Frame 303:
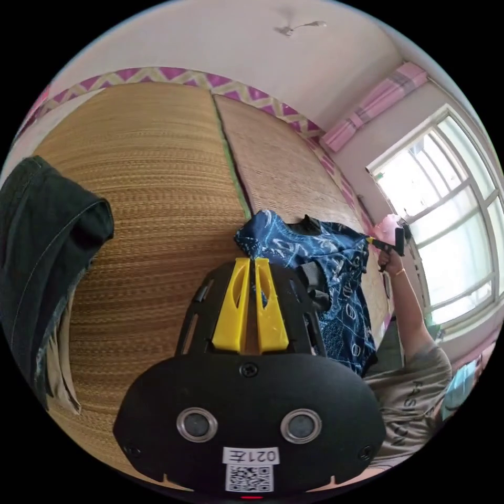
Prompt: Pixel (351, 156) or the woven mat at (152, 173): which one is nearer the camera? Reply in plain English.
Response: Of pixel (351, 156) and the woven mat at (152, 173), nearest the camera position is the woven mat at (152, 173).

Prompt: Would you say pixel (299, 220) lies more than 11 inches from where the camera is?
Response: Yes

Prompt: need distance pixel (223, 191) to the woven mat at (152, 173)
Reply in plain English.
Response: In the real scene, pixel (223, 191) and the woven mat at (152, 173) are separated by 10.0 inches, point to point.

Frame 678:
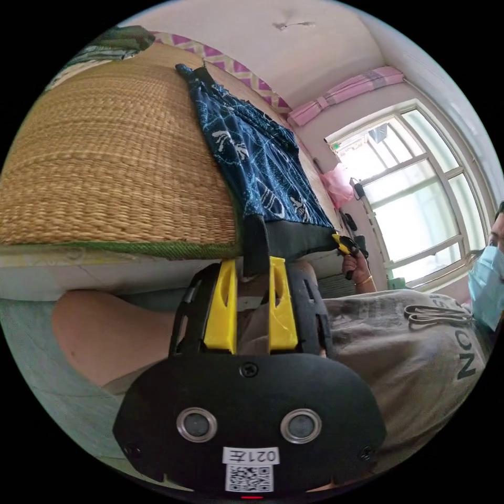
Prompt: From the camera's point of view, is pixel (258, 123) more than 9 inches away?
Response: Yes

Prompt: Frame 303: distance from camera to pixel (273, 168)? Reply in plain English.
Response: Seen from the camera, pixel (273, 168) lies at a depth of 30.2 inches.

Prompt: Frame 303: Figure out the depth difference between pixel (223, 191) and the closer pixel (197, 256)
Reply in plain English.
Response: Pixel (223, 191) sits deeper in the scene than pixel (197, 256), by 4.9 inches.

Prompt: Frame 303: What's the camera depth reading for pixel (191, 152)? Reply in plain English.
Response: The distance between the lens and pixel (191, 152) is 18.9 inches.

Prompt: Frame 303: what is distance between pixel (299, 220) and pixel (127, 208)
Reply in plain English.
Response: The Euclidean distance from pixel (299, 220) to pixel (127, 208) measures 26.6 inches.

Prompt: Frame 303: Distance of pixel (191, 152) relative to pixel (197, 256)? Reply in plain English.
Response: The distance separating pixel (197, 256) and pixel (191, 152) is roughly 17.7 inches.

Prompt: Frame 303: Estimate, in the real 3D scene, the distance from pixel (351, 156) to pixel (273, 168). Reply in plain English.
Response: As the crow flies, pixel (351, 156) to pixel (273, 168) is 83.3 inches.

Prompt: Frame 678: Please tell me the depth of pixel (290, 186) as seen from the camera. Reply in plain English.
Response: In camera coordinates, pixel (290, 186) has a depth of 19.0 inches.

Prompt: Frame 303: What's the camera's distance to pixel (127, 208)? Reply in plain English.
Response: Measured from the camera, pixel (127, 208) is 11.7 inches away.

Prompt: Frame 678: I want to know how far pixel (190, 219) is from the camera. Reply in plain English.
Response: The camera sees pixel (190, 219) at a depth of 6.9 inches.

